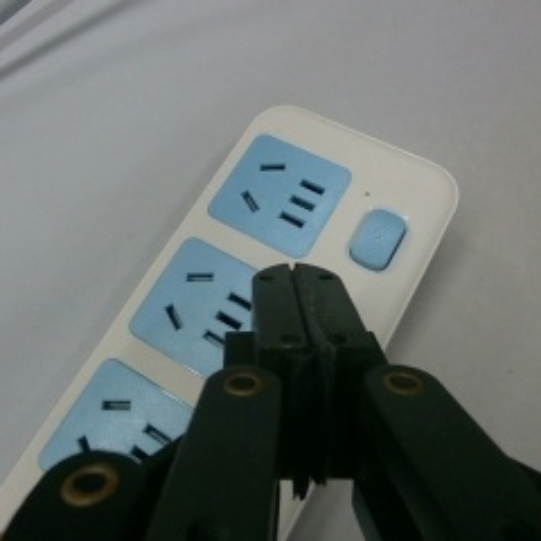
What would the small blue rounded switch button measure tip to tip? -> about 19 millimeters
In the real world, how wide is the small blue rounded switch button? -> about 12 millimeters
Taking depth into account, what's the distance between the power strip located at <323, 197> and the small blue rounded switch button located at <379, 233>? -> about 21 millimeters
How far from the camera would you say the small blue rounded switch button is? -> about 143 millimeters
